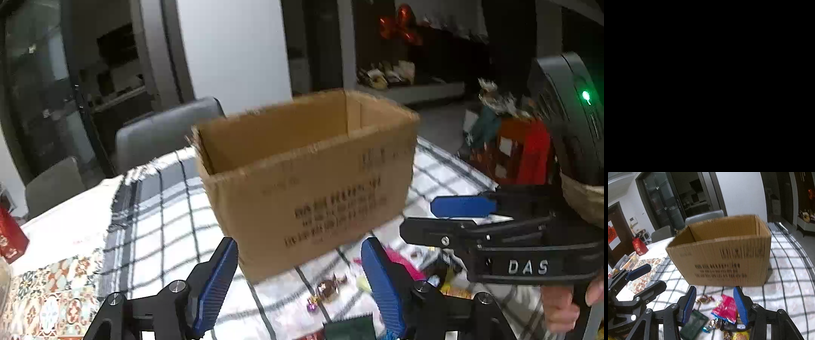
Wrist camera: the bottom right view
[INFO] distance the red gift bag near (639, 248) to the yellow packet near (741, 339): 39.7 in
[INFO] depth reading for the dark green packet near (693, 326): 6.8 in
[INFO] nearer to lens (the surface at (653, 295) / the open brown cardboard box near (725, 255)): the surface at (653, 295)
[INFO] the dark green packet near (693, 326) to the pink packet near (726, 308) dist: 3.7 in
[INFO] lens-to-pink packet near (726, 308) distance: 6.9 in
